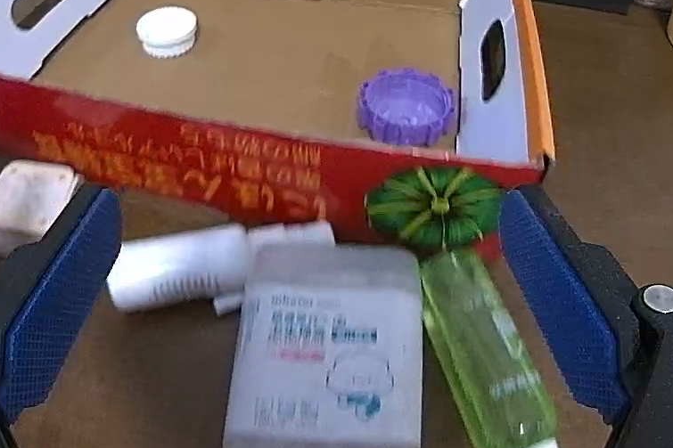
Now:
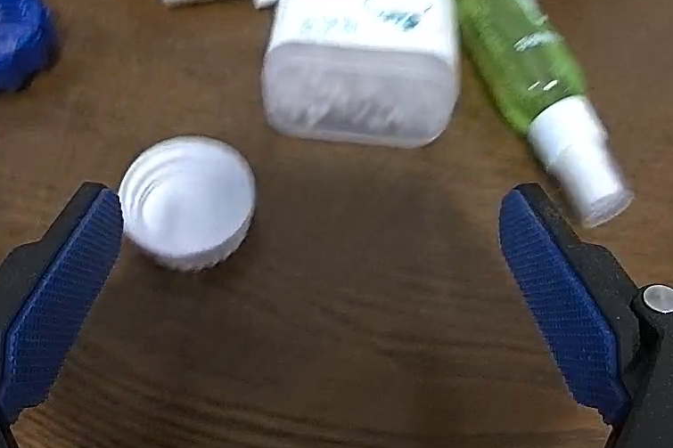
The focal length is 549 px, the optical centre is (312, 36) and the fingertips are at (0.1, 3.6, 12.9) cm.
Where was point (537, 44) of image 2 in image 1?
[513, 390]
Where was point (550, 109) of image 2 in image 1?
out of view
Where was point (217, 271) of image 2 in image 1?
out of view
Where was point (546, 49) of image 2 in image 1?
[523, 394]
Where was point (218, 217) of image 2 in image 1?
out of view
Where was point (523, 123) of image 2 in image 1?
out of view
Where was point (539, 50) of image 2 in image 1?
[515, 396]
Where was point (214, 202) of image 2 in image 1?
out of view
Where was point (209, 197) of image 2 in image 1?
out of view
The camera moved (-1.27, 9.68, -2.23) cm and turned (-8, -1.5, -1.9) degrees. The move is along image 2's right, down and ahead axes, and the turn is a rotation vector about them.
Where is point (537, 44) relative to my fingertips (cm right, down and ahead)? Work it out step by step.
Match in image 1: (513, 390)
Lens distortion: too large to triangulate
Depth by eye ≈ 18.4 cm
Right of the camera ≈ 8.0 cm
Down from the camera ≈ 0.3 cm
From the fingertips = (right, down, depth) − fingertips = (8.0, 0.3, 18.4) − (0.1, 3.6, 12.9) = (7.9, -3.3, 5.5) cm
Would the fingertips close on that exact spot? no
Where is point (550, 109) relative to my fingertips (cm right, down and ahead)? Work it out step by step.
Match in image 1: out of view, so can't triangulate
Depth by eye ≈ 16.9 cm
Right of the camera ≈ 7.9 cm
Down from the camera ≈ 2.4 cm
From the fingertips = (right, down, depth) − fingertips = (7.9, 2.4, 16.9) − (0.1, 3.6, 12.9) = (7.8, -1.2, 4.0) cm
Would the fingertips close on that exact spot? no
